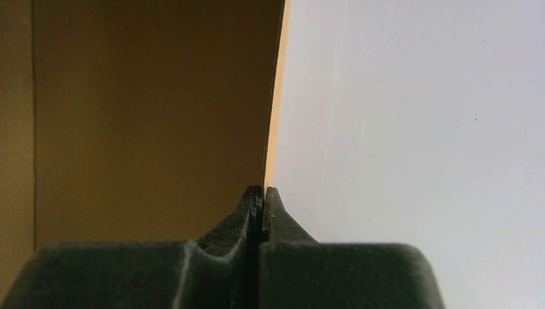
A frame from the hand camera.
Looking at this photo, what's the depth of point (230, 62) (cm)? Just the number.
17.9
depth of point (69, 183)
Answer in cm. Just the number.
21.8
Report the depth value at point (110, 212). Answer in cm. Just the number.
21.6
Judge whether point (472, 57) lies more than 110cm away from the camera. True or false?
false
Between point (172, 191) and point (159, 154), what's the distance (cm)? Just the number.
2.8
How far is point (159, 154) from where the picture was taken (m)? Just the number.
0.200
